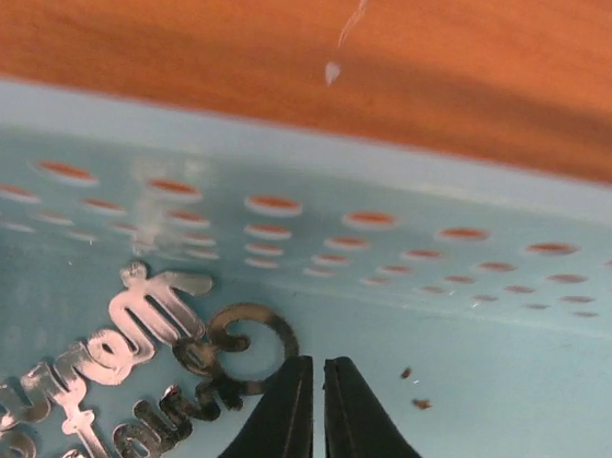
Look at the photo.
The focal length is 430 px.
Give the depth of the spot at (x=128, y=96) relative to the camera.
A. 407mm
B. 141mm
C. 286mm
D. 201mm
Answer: B
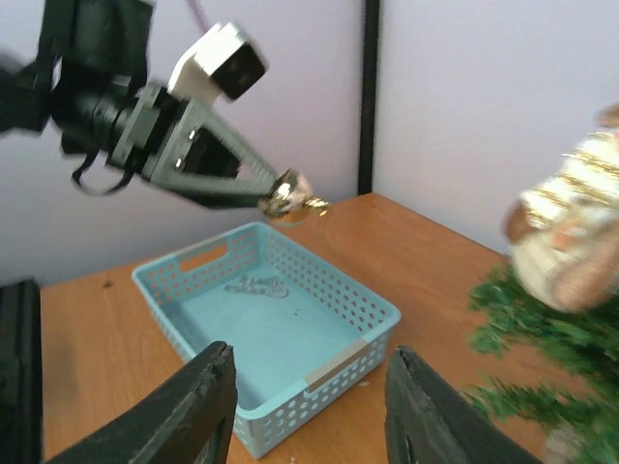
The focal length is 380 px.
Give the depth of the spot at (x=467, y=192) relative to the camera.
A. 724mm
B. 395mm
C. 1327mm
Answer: A
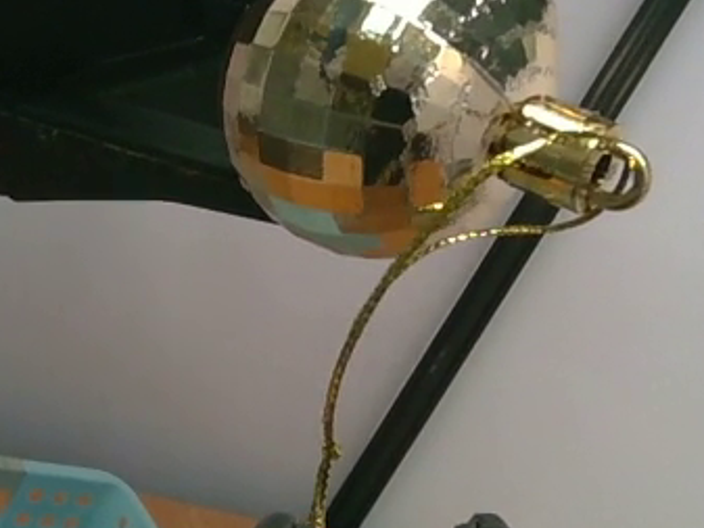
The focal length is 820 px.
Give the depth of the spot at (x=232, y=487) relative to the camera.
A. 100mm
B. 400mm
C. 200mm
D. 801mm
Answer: D
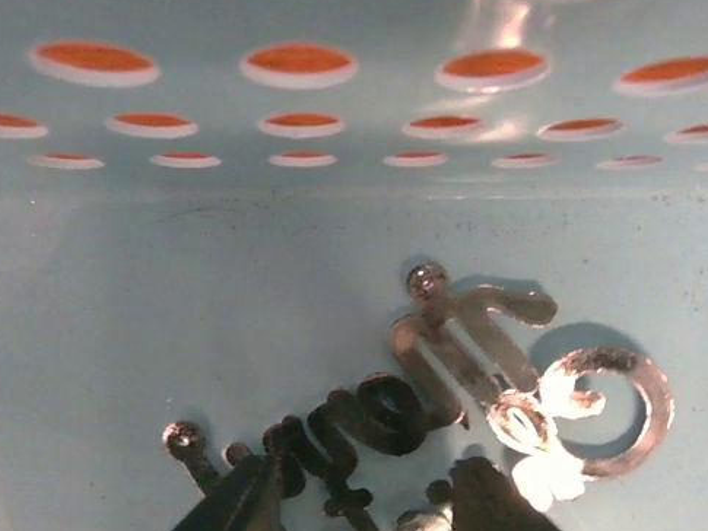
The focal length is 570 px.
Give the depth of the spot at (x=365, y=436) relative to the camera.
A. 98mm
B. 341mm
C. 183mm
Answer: A
